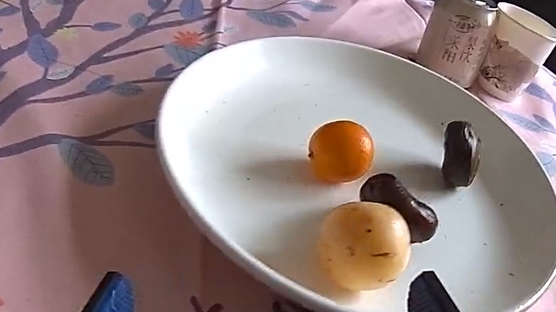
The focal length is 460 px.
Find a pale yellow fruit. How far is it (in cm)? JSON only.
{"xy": [362, 244], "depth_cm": 19.6}
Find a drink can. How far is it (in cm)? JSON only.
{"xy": [455, 35], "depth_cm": 39.0}
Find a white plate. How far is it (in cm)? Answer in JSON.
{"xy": [216, 135], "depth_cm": 28.3}
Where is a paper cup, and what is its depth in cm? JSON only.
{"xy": [518, 52], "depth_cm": 38.8}
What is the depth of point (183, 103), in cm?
26.8
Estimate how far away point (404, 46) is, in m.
0.471
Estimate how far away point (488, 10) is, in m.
0.376
